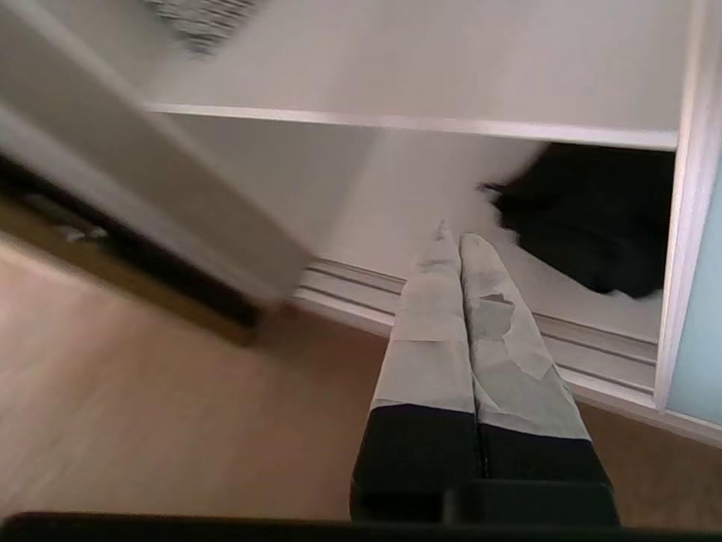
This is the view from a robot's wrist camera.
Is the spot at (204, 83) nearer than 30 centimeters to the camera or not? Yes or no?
no

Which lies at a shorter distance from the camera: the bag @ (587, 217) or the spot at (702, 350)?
the spot at (702, 350)

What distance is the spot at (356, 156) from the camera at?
105.6 centimeters

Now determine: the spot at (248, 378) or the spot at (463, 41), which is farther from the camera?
the spot at (248, 378)

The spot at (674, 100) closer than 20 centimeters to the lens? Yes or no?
no

